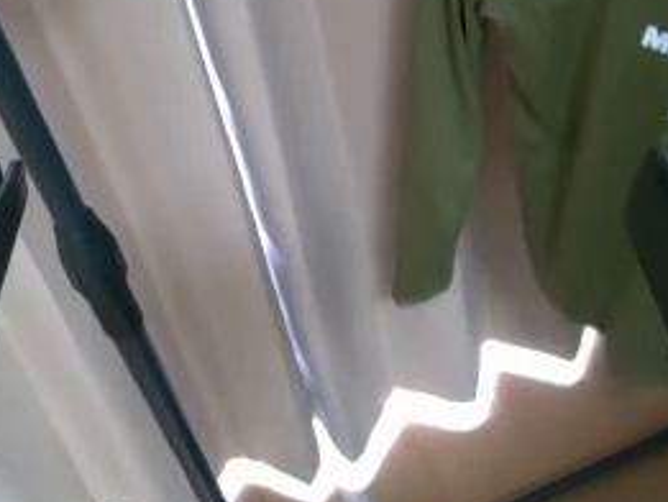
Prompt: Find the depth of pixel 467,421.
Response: 127 cm

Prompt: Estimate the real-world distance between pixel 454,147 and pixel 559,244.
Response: 13 cm

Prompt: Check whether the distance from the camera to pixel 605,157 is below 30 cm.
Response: No

